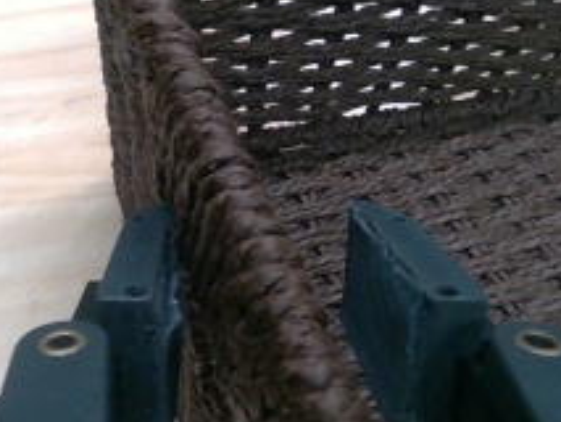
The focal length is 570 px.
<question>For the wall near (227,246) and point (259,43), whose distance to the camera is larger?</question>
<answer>point (259,43)</answer>
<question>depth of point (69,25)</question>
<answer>27.5 cm</answer>
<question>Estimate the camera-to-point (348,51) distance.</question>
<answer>20.6 cm</answer>
